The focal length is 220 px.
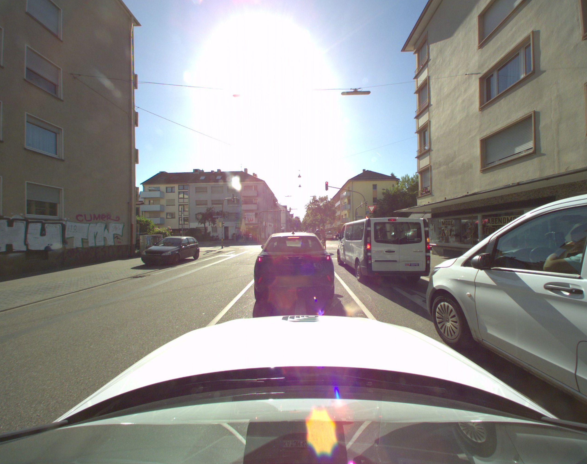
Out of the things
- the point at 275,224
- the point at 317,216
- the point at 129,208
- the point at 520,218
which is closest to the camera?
the point at 520,218

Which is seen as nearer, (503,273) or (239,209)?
(503,273)

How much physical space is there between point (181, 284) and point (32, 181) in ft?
27.6

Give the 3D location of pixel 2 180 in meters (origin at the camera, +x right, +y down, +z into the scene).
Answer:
(-10.77, -1.87, 8.44)

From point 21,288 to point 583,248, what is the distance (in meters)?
11.5

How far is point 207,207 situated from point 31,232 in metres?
39.5

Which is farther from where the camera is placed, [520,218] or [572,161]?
[572,161]

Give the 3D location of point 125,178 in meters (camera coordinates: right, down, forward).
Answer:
(-10.64, -3.32, 14.29)

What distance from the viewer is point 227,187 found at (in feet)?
157

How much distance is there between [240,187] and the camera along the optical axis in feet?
156

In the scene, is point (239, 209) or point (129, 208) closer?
point (129, 208)

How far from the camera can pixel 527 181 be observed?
6743 mm

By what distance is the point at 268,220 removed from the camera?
5465cm

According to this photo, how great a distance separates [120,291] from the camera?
642 centimetres

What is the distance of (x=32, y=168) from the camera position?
368 inches

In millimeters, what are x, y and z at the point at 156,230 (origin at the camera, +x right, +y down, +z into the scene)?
(-10658, -91, 17622)

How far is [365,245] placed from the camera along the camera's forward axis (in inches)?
252

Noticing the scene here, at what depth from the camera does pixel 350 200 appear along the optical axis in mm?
46998

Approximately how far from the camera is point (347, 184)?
165 ft

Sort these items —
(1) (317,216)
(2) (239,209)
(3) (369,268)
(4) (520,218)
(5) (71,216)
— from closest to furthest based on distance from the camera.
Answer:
(4) (520,218), (3) (369,268), (5) (71,216), (2) (239,209), (1) (317,216)

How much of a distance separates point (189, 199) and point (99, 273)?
42.2 metres

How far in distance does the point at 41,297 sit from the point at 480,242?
956 centimetres

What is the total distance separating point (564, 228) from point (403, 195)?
140ft
